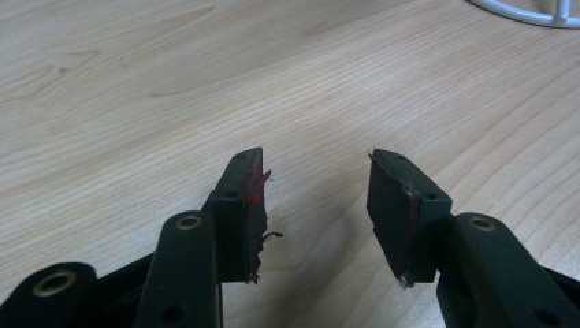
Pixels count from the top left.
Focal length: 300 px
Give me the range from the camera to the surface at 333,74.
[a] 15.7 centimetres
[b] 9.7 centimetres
a
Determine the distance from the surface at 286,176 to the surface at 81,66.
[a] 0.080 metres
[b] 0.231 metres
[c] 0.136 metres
c
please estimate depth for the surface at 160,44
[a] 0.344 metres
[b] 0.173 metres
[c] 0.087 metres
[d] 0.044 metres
b
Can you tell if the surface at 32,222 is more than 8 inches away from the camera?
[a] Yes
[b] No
b
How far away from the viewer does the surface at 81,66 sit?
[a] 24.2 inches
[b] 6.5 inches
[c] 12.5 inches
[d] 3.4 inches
b
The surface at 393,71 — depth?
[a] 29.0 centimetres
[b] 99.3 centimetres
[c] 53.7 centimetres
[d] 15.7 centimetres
d
